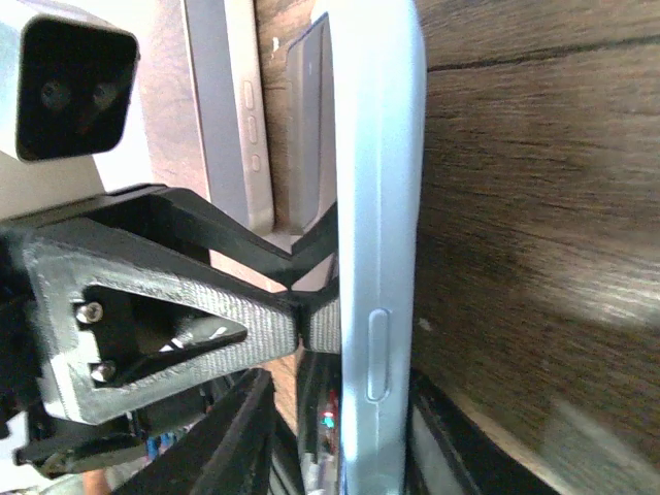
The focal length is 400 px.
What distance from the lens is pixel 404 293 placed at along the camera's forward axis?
0.222 ft

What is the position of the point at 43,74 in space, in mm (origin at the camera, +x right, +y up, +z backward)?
(-79, 48, -110)

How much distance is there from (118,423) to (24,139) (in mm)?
304

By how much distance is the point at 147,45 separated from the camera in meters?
0.405

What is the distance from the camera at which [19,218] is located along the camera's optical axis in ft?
0.415

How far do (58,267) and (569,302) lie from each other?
124mm

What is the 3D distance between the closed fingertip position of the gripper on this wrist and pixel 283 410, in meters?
0.154

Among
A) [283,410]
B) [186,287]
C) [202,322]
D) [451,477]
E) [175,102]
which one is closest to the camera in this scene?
[451,477]

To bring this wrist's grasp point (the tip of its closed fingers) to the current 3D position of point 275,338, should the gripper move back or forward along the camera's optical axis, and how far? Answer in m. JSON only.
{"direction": "forward", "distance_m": 0.023}

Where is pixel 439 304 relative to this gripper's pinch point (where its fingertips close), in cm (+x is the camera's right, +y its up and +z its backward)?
(2.7, 2.0, -0.7)

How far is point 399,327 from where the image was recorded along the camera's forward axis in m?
0.070

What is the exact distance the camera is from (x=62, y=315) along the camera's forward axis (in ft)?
0.375

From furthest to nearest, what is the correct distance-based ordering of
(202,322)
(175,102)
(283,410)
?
(175,102) → (283,410) → (202,322)

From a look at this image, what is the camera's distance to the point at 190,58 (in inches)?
8.52

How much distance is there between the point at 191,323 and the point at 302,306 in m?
0.068

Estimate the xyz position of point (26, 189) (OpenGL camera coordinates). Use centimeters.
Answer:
(-10.1, 2.0, -13.4)

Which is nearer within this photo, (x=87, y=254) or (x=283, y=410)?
(x=87, y=254)

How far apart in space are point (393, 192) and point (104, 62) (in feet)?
0.380

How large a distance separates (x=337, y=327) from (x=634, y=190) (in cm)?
7.3

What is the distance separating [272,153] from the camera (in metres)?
0.177

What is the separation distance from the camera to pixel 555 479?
81 millimetres

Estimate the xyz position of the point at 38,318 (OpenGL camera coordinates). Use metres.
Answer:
(-0.085, -0.021, -0.118)

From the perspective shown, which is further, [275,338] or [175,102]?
[175,102]

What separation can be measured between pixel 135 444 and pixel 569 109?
394mm

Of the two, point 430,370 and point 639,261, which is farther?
point 430,370

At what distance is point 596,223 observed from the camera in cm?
6.6

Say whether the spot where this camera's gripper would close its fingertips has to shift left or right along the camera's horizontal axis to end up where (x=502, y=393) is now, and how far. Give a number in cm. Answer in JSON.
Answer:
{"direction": "right", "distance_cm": 3.8}
